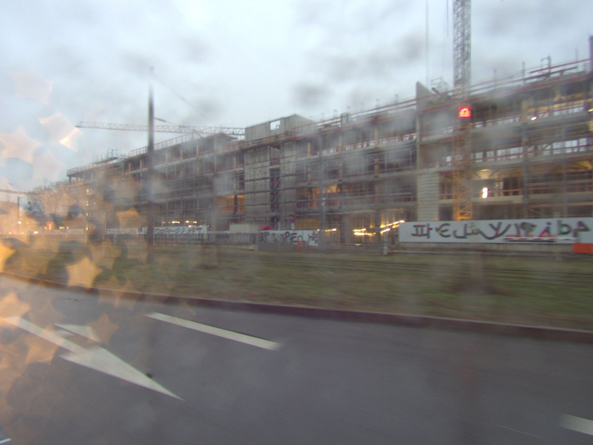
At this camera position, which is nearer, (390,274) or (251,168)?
(390,274)

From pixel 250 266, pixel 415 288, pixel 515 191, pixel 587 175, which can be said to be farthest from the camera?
pixel 515 191

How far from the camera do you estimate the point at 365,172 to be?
59.6 m

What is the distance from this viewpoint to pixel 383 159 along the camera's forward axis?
172 feet

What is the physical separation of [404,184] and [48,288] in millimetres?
47363

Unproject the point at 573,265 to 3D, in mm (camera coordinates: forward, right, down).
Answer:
(19256, 13412, 2012)

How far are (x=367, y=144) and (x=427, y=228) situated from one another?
16.4 meters

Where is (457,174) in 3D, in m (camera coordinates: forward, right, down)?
(43.08, 17.77, -5.12)

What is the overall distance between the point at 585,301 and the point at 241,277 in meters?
8.74

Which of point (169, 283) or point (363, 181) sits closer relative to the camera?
point (169, 283)

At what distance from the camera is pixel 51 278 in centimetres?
1056

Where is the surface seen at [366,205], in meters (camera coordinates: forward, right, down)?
(50.58, 9.22, -2.15)

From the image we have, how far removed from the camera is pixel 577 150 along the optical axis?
41326mm

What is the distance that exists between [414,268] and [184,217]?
64.4 metres

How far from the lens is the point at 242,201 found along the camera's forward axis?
71648 mm

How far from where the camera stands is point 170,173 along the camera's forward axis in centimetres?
7560

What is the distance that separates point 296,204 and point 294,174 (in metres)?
5.01

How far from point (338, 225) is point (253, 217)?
15.9 meters

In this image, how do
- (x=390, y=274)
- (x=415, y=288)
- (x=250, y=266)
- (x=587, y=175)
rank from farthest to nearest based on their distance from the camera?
(x=587, y=175) → (x=250, y=266) → (x=390, y=274) → (x=415, y=288)

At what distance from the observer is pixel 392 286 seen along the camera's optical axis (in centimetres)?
1089

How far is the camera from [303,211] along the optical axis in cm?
5656

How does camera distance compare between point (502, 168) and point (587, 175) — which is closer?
point (587, 175)

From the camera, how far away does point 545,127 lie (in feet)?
128
